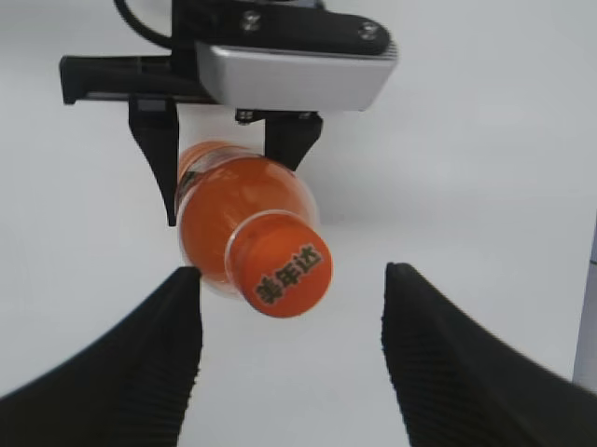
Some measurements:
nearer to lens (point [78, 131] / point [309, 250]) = point [309, 250]
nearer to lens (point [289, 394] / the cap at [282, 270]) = the cap at [282, 270]
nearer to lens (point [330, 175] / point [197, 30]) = point [197, 30]
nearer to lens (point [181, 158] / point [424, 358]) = point [424, 358]
